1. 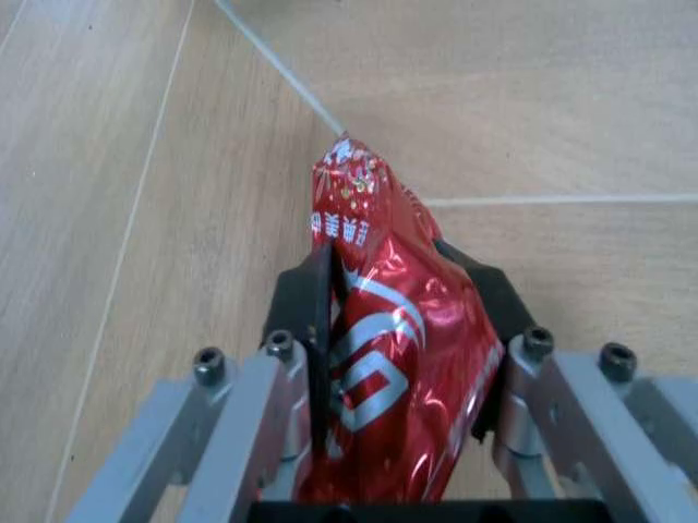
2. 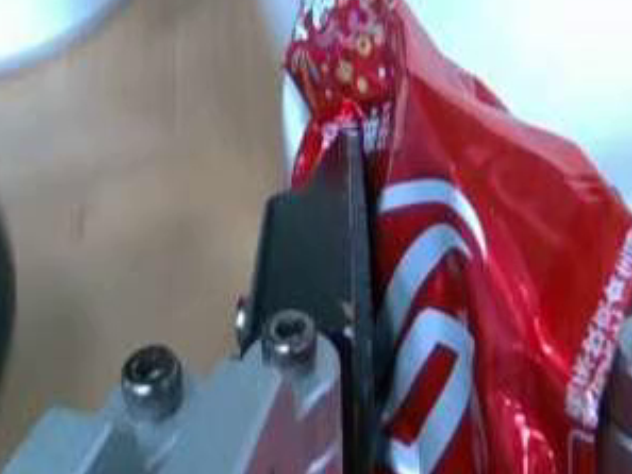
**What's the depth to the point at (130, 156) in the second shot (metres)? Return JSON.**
{"answer_m": 0.839}

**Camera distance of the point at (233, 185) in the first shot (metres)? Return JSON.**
{"answer_m": 0.202}

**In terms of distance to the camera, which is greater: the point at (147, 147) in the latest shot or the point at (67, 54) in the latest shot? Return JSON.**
{"answer": "point at (67, 54) in the latest shot"}

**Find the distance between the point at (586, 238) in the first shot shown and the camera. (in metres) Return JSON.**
{"answer_m": 0.159}

